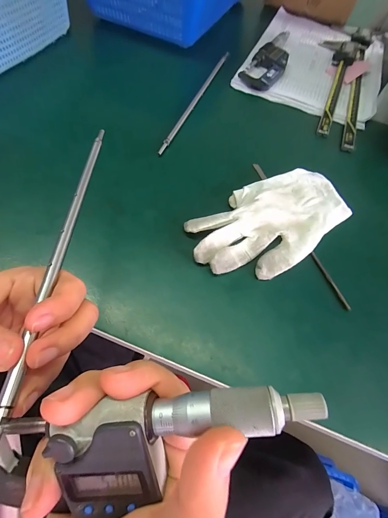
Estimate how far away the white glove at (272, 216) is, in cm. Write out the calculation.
Edges: (196, 263), (326, 179)
Real span: about 16.3 cm
Span in pixels = sqrt((326 - 196)^2 + (263 - 179)^2) = 155 px
Focal length: about 270 px
Depth = focal length * real span / span in pixels = 270 * 16.3 / 155 = 28.4 cm
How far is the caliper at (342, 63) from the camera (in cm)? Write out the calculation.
Edges: (329, 40), (326, 136)
Real span: about 15.9 cm
Span in pixels = sqrt((329 - 326)^2 + (136 - 40)^2) = 96 px
Depth = focal length * real span / span in pixels = 270 * 15.9 / 96 = 44.7 cm
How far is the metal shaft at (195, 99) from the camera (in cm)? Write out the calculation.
Edges: (228, 53), (158, 155)
Real span: about 18.3 cm
Span in pixels = sqrt((228 - 158)^2 + (155 - 53)^2) = 124 px
Depth = focal length * real span / span in pixels = 270 * 18.3 / 124 = 39.8 cm
